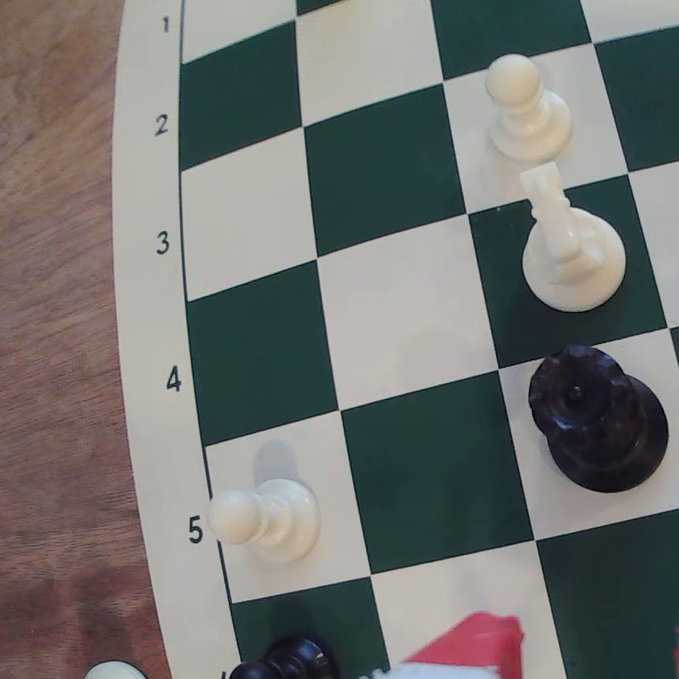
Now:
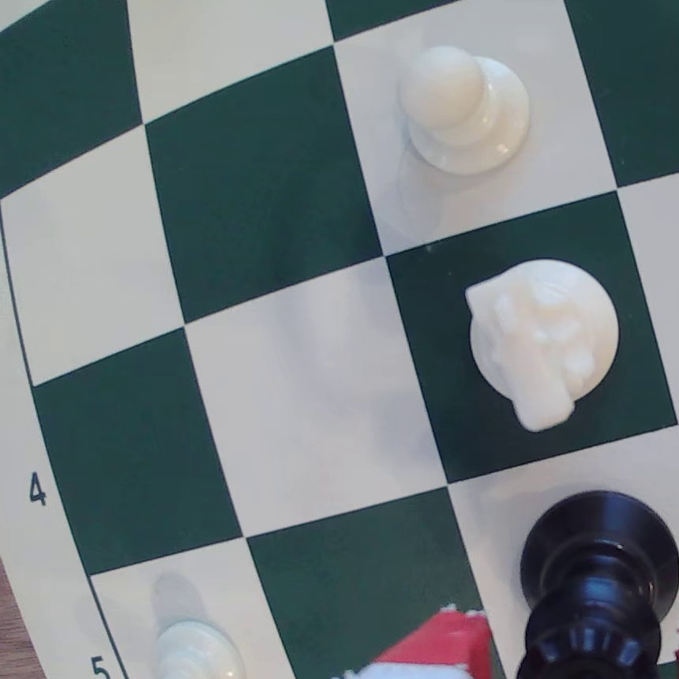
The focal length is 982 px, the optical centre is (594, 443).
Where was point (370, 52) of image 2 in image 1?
[468, 86]
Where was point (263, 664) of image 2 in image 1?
[336, 516]
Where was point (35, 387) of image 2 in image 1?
[189, 302]
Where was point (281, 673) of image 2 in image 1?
[350, 523]
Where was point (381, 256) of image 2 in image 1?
[465, 214]
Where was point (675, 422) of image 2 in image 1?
[665, 326]
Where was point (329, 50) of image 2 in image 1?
[440, 86]
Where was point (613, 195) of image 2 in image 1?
[625, 177]
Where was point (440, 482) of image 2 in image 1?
[494, 367]
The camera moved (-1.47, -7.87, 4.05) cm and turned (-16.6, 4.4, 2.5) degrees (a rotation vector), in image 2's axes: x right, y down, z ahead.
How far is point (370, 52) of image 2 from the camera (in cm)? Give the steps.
In image 1: (468, 86)
Lens distortion: too large to triangulate
Depth by eye: about 13.9 cm
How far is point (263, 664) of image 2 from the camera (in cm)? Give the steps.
In image 1: (336, 516)
Lens distortion: too large to triangulate
Depth by eye: about 15.7 cm
